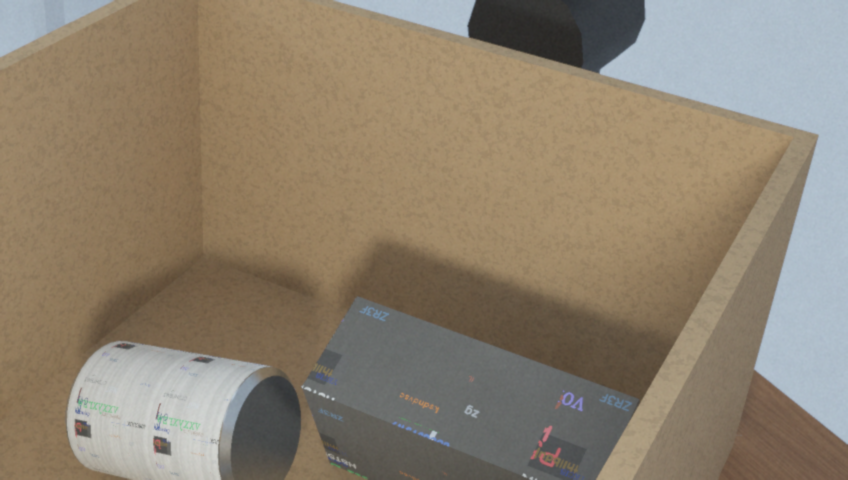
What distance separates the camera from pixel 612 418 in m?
0.65

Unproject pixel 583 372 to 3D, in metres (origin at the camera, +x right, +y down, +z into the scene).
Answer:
(0.101, 0.084, 0.811)

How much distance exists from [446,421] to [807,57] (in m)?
3.15

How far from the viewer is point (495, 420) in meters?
0.66

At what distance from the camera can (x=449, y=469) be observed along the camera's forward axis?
26.56 inches

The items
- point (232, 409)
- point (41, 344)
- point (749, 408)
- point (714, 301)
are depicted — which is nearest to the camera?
point (714, 301)

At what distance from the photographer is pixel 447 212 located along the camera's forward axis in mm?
801

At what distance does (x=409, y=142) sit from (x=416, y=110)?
0.02 m

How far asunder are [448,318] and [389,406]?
18.0 centimetres

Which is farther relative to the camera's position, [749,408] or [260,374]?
[749,408]

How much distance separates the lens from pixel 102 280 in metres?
0.81

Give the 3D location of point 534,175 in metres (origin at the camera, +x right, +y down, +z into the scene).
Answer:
(0.065, -0.038, 0.759)

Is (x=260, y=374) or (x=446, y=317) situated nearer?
(x=260, y=374)

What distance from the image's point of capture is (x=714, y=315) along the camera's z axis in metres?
0.53

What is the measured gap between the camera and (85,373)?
2.288 feet

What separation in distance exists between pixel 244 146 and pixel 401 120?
0.13 meters

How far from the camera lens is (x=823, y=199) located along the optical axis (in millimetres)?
2908

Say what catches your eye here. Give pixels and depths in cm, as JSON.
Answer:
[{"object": "box", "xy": [454, 406], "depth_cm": 66.4}]
